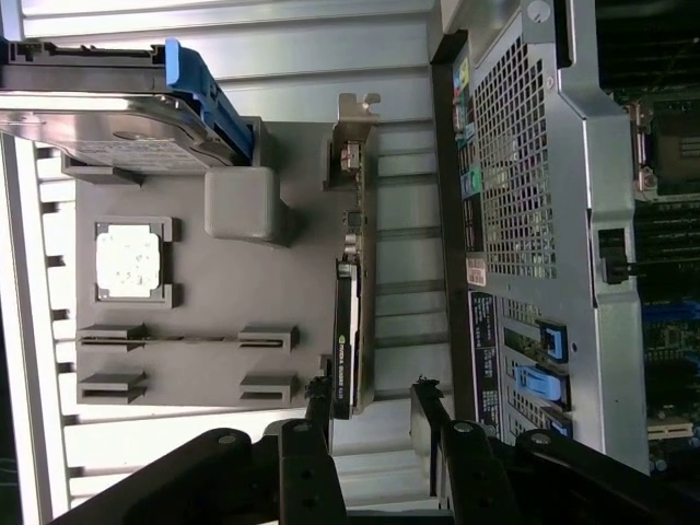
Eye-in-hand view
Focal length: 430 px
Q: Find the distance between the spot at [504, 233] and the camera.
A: Depth: 23.2 cm.
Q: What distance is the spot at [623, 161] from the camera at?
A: About 15.1 cm from the camera.
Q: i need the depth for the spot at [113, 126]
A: Depth: 18.8 cm.
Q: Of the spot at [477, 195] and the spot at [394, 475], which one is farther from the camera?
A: That's the spot at [394, 475].
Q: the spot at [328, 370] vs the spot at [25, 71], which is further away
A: The farther one is the spot at [328, 370].
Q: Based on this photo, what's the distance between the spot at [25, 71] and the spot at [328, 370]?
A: 22.5 cm
